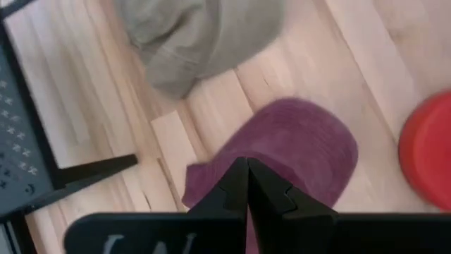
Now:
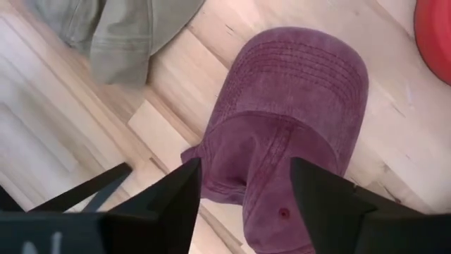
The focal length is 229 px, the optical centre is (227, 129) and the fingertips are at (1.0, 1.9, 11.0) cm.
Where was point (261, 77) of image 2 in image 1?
[280, 131]
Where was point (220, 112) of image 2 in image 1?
[236, 144]
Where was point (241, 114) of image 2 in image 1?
[254, 153]
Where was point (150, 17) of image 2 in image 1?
[211, 52]
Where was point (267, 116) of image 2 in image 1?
[274, 162]
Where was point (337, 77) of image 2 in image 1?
[336, 153]
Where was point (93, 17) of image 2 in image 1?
[164, 33]
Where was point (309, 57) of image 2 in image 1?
[321, 131]
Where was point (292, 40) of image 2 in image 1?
[312, 113]
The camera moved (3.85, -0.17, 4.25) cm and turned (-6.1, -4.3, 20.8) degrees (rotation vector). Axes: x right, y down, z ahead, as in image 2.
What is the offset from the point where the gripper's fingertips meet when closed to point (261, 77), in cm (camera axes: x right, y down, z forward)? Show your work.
Same point in image 1: (280, 131)
Lens distortion: small
Without the rotation = (280, 131) rotated by (6.1, 4.3, -20.8) degrees = (291, 84)
Disparity in x = 291 - 261 = 30 px
Pixels from centre = 291 - 227 = 64 px
Depth = (focal length · move right - pixels from centre · move ahead) / disparity = (229 · 3.85 - 64 · 4.25) / 30 = (881.65 - 272) / 30 = 609.65 / 30 = 20.3 cm
Right of the camera = (x - centre x) · depth / focal length = (261 - 227) · 20.3 / 229 = 3.0 cm
Down from the camera = (y - centre y) · depth / focal length = (77 - 129) · 20.3 / 229 = -4.6 cm
Offset = (right, down, depth) - fingertips = (3.0, -4.6, 20.3) - (1.0, 1.9, 11.0) = (2.0, -6.5, 9.3) cm
Between the fingers? no
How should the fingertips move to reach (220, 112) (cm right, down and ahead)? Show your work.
Same point in image 1: (236, 144)
Lens distortion: small
Without the rotation = (236, 144) rotated by (6.1, 4.3, -20.8) degrees = (253, 113)
Disparity in x = 253 - 220 = 33 px
Pixels from centre = 253 - 227 = 26 px
Depth = (focal length · move right - pixels from centre · move ahead) / disparity = (229 · 3.85 - 26 · 4.25) / 33 = (881.65 - 110.5) / 33 = 771.15 / 33 = 23.4 cm
Right of the camera = (x - centre x) · depth / focal length = (220 - 227) · 23.4 / 229 = -0.7 cm
Down from the camera = (y - centre y) · depth / focal length = (112 - 129) · 23.4 / 229 = -1.7 cm
Offset = (right, down, depth) - fingertips = (-0.7, -1.7, 23.4) - (1.0, 1.9, 11.0) = (-1.7, -3.6, 12.4) cm
Between the fingers? no
